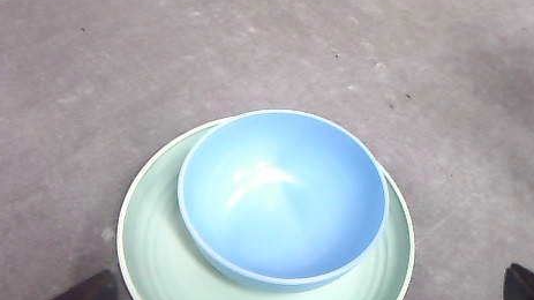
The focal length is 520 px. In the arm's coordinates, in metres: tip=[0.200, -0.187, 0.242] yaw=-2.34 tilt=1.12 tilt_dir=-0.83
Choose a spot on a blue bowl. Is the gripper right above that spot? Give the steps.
Blue bowl: at (285, 195)
Spot straight below the gripper: below the image
Error right in the image ≈ 0.000 m
Error up in the image ≈ 0.188 m
Image right, in the arm's axes = (cos(yaw), sin(yaw)) = (cos(-2.34), sin(-2.34)) = (-0.696, -0.718)
Image up, in the arm's axes = (-sin(yaw), cos(yaw)) = (0.718, -0.696)
Move = error right · image right + error up · image up = 0.000 · (-0.696, -0.718) + 0.188 · (0.718, -0.696) = (0.135, -0.131) m
Goal = tip + move = (0.200, -0.187) + (0.135, -0.131) = (0.335, -0.318) m
Length of the move = √(0.135² + (-0.131)²) = 0.188 m
Lined up (within 0.02 m)? 0.188 ≥ 0.02, so no
